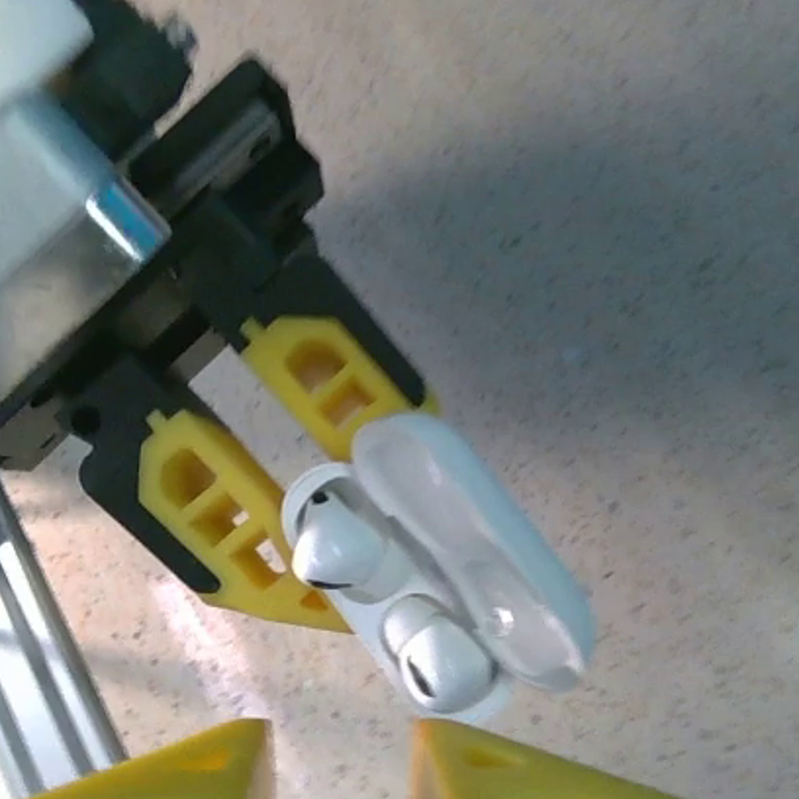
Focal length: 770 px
At a 4.2 centimetres opening, is the lid narrow enough for the gripper fingers? (Y/N) -> Y.
Is the white earbud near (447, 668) more than 4 centimetres wide from edge to edge? (Y/N) -> N.
vertically in the picture, does the lid go down or up to reach the white earbud? -> Down.
